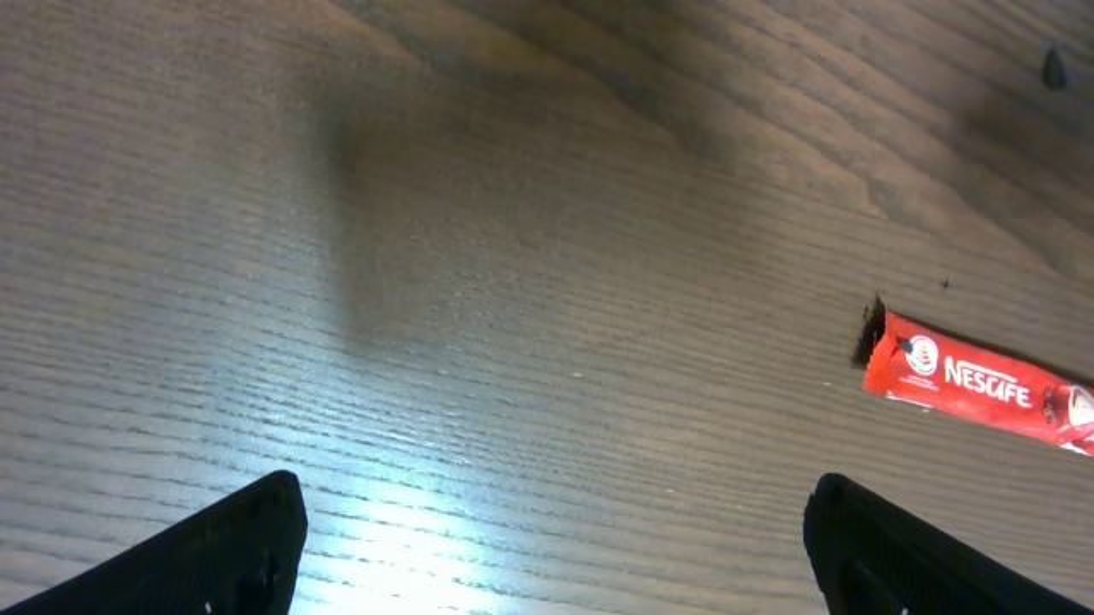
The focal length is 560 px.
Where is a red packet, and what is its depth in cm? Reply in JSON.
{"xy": [929, 369], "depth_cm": 22.3}
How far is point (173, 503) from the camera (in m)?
0.169
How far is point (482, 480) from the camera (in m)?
0.190
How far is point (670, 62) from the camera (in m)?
0.186
